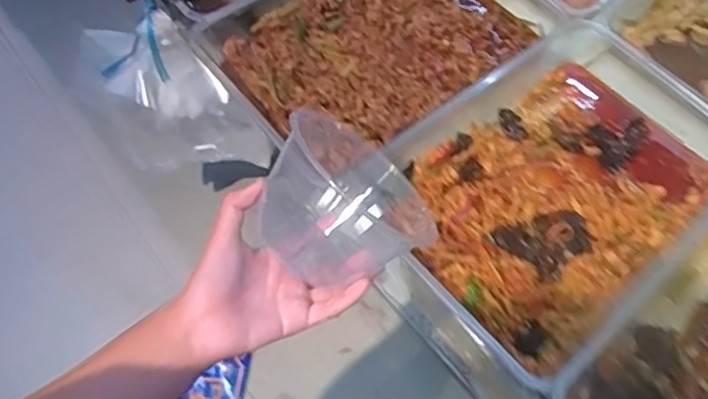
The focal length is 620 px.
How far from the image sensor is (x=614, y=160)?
0.75m

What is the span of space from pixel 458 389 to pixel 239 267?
102.8 centimetres

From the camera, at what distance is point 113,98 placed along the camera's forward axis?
1157mm

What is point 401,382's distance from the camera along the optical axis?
1.44 m

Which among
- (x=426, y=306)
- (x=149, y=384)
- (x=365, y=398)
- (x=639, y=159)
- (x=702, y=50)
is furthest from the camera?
(x=365, y=398)

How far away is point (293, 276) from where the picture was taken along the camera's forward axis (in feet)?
1.69

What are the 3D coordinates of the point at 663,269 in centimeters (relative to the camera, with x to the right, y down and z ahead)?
(31.8, 7.2, 61.6)

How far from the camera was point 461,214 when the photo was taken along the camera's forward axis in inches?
26.67

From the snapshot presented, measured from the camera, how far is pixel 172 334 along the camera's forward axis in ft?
1.49

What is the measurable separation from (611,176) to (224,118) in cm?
68.8

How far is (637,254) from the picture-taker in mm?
685

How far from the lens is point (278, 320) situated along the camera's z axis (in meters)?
0.49

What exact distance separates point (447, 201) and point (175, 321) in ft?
1.08

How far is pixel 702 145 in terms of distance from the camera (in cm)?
75.4

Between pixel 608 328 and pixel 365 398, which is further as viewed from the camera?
pixel 365 398

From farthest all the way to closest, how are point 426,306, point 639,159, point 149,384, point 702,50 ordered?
1. point 426,306
2. point 702,50
3. point 639,159
4. point 149,384

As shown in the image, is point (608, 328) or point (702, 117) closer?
point (608, 328)

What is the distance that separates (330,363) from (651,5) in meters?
1.03

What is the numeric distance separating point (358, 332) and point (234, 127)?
0.56m

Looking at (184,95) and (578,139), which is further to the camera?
(184,95)

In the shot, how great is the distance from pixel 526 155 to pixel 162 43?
0.66 metres

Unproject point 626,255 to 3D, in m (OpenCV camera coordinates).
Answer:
(0.311, 0.064, 0.686)

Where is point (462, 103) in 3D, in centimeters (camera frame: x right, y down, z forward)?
(13.1, -11.5, 73.3)
